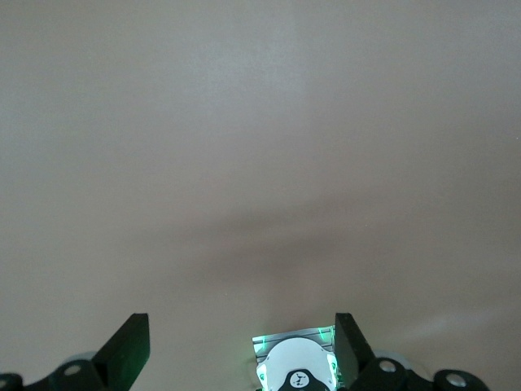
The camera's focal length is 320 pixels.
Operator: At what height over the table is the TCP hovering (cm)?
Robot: About 48.1 cm.
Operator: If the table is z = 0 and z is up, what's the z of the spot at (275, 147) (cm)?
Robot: About 0.0 cm.
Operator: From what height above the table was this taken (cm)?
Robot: About 62.7 cm.
